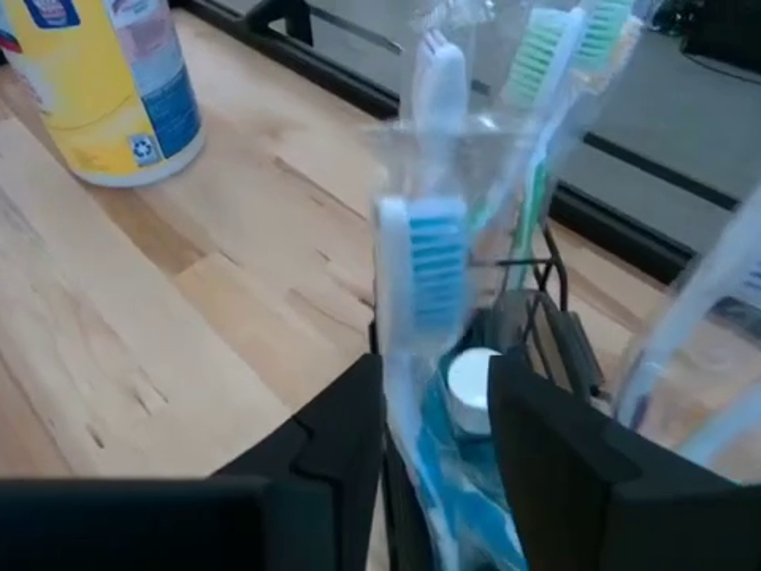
Q1. Tool tip moves 20 centimetres along its heading. Still short of the caddy at (x=554, y=324) afterwards? Format: JSON
A1. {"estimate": false}

Q2. Compute the left/right, up/down and forward/back components of the move to the wrapped blue-bristled toothbrush at (x=411, y=260), in the hand frame. Give it in centimeters. Format: JSON Use signs: + is right and up and forward.
A2. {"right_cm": -0.6, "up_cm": 2.6, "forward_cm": -0.1}

Q3. Looking at the image, is the caddy at (x=554, y=324) situated on the gripper's left or right? Format: JSON
A3. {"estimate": "right"}

